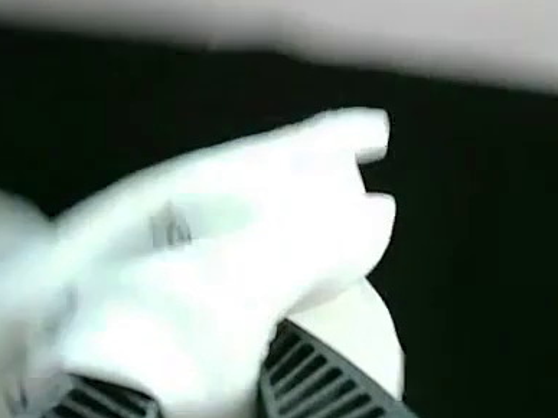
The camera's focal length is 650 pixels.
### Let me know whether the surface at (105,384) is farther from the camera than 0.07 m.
Yes

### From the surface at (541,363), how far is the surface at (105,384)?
0.332 m

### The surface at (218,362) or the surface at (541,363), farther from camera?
The surface at (541,363)

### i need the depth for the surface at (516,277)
0.408 m

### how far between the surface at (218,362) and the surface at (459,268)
0.326 m

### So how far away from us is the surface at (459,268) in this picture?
0.405 m

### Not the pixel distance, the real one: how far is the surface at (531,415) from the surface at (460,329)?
0.064 m

